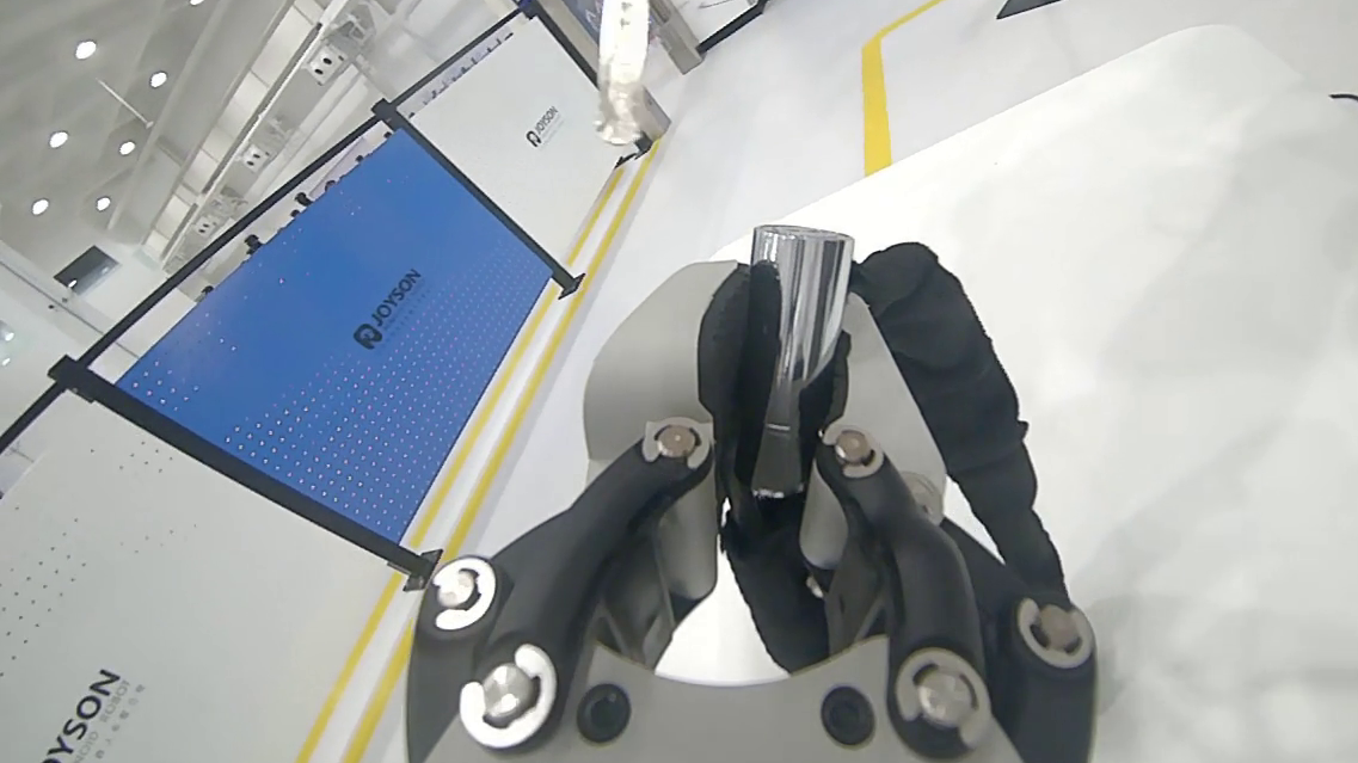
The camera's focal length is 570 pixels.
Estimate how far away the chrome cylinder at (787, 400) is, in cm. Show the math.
Physical size ≈ 4.9 cm
Edge pixels: (779, 497), (804, 227)
Size in the image = √((804 - 779)² + (497 - 227)²) = 271 px
Depth = focal length × physical size / size in the image = 570 × 4.9 / 271 = 10.3 cm
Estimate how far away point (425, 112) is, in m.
2.59
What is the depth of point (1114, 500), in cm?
29.4
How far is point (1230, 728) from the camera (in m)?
0.21
